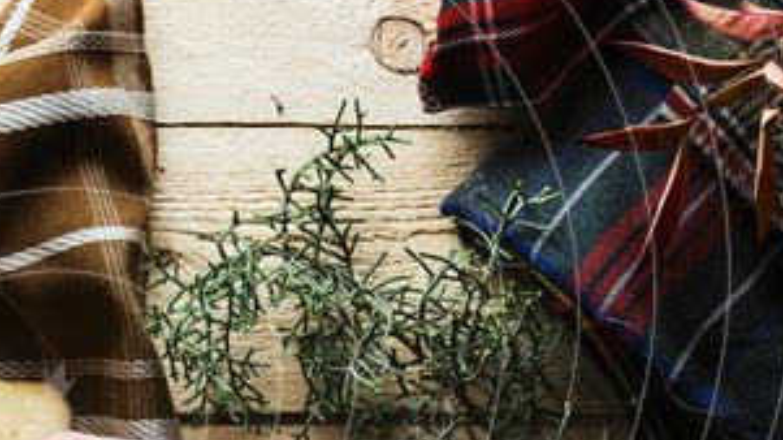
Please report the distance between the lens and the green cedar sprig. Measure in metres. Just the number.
1.014
